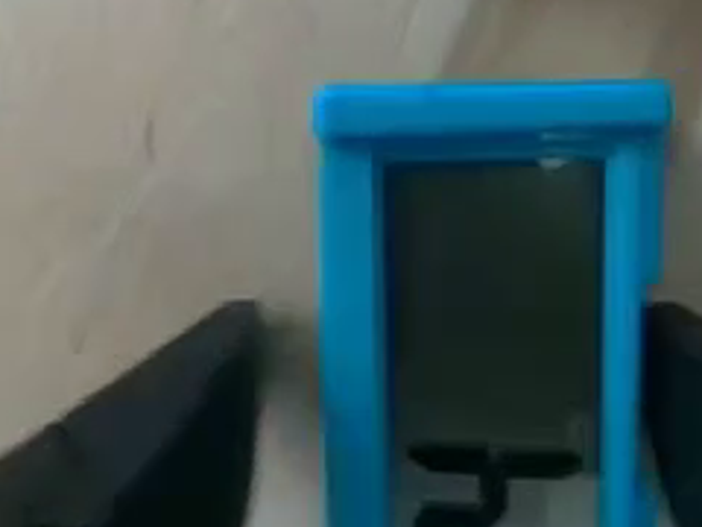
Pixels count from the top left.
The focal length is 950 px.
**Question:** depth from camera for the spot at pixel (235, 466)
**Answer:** About 0.093 m.

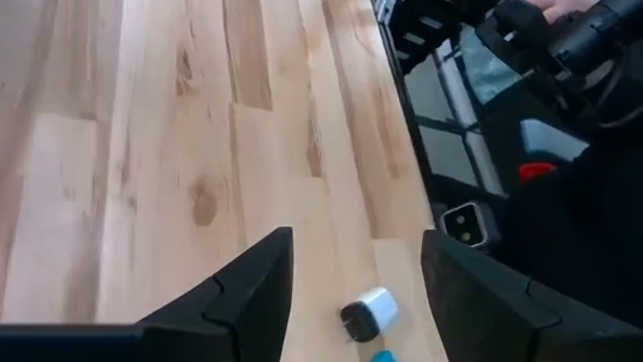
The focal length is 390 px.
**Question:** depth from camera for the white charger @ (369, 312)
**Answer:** About 0.289 m.

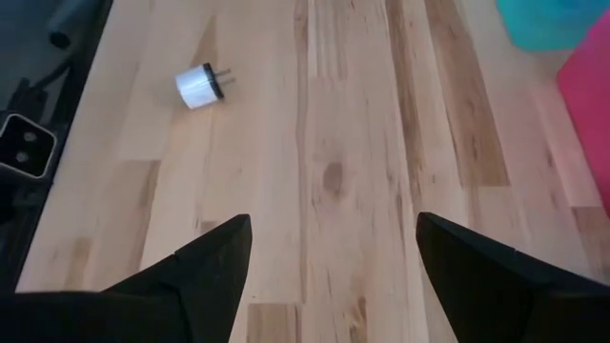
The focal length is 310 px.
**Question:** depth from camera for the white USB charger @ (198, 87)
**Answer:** About 0.276 m.

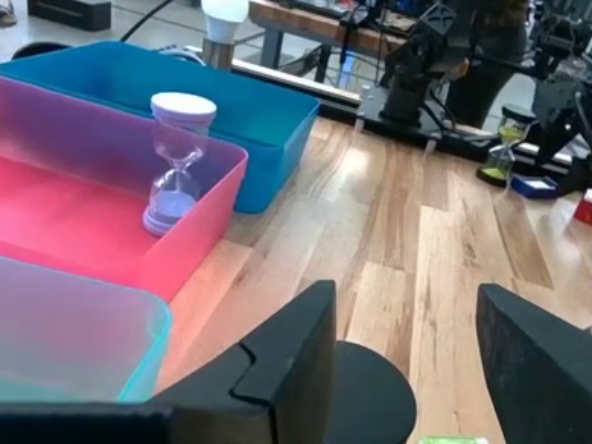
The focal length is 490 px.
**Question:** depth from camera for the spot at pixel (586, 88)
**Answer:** About 0.530 m.

